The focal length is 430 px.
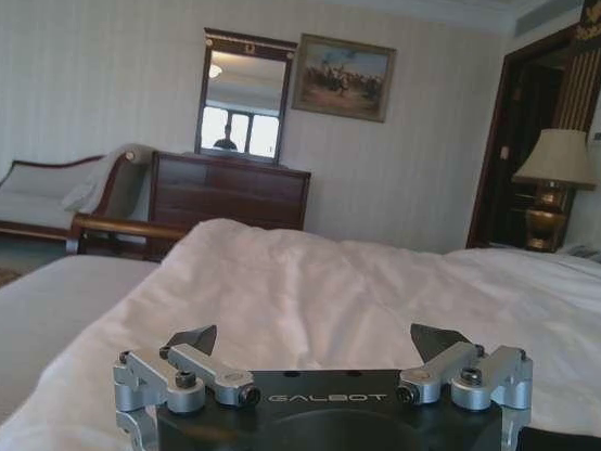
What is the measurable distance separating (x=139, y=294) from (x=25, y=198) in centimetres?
292.7

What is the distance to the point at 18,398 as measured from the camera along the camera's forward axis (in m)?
0.66

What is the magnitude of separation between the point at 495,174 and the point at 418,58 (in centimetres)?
118.9

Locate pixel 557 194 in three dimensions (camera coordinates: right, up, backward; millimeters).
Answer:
(1520, 182, -2558)

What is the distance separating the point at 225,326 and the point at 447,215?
3538 mm

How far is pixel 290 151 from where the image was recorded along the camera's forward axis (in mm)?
3640

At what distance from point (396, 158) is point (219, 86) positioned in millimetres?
1610

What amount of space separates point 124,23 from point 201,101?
840 mm

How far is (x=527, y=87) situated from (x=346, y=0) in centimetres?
166.9

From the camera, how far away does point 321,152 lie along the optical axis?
12.047ft

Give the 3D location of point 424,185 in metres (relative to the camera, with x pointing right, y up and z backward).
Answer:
(1.097, 0.348, -3.812)

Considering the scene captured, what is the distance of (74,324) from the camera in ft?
3.13

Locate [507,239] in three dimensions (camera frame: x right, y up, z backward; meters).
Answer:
(1.791, -0.119, -3.733)

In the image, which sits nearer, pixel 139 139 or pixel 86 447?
pixel 86 447

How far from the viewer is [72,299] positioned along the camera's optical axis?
1.10 meters

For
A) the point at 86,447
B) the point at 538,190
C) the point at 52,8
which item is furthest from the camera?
the point at 52,8

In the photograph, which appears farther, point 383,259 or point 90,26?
point 90,26

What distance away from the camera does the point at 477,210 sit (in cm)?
376.1

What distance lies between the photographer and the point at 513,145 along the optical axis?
3674 millimetres

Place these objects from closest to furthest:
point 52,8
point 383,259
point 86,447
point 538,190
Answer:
point 86,447, point 383,259, point 538,190, point 52,8

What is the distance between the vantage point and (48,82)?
10.982ft

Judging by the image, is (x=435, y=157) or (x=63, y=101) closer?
(x=63, y=101)

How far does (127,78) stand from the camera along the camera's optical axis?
3.41 m
